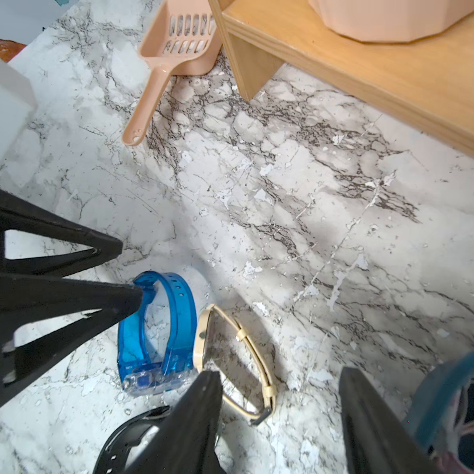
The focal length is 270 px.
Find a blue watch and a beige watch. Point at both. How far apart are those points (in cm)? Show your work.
Blue watch: at (147, 377), depth ≈ 16.0 cm
Beige watch: at (200, 344), depth ≈ 15.6 cm
Difference across the image ≈ 3.9 cm
Depth difference = 16.0 − 15.6 = 0.4 cm
Distance = √(difference across the image² + depth difference²) = √(3.9² + 0.4²) = 3.9 cm
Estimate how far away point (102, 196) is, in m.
0.259
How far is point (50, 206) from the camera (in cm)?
26.7
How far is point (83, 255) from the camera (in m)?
0.167
